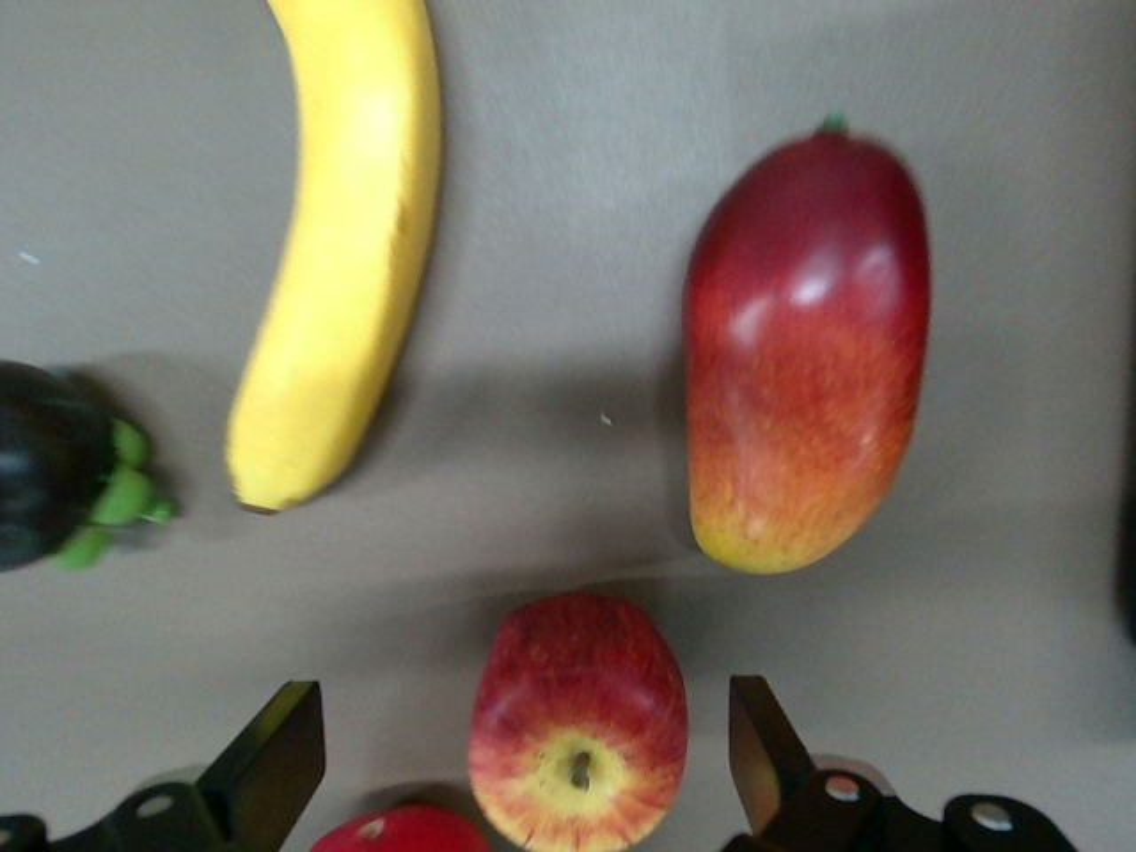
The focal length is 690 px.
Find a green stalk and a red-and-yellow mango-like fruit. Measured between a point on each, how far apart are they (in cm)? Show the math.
Green stalk: at (125, 499), depth ≈ 21.4 cm
Red-and-yellow mango-like fruit: at (808, 355), depth ≈ 16.2 cm
Gap in the image plane ≈ 20.0 cm
Depth gap = 21.4 - 16.2 = 5.2 cm
Total distance = √(gap in the image plane² + depth gap²) = √(20.0² + 5.2²) = 20.7 cm
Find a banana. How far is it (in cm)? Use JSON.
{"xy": [347, 249], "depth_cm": 17.9}
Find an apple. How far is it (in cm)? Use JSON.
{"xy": [577, 746], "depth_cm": 18.7}
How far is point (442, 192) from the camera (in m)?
0.210
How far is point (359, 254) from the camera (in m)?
0.179
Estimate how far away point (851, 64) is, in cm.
19.8
